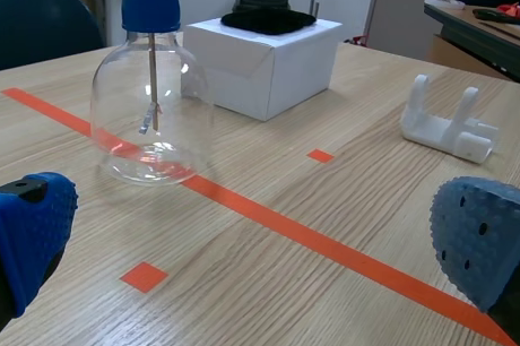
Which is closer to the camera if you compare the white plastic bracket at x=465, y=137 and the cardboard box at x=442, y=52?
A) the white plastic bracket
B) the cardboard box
A
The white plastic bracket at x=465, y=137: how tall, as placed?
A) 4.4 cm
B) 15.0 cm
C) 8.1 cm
A
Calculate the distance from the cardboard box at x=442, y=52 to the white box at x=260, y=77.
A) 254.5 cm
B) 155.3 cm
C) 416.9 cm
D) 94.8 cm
D
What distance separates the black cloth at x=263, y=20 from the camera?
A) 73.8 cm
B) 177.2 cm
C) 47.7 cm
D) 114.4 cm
C
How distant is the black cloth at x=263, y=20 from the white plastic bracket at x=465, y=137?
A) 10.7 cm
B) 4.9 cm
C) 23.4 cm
C
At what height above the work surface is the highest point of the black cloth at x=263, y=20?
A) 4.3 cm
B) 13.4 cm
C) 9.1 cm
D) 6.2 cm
C
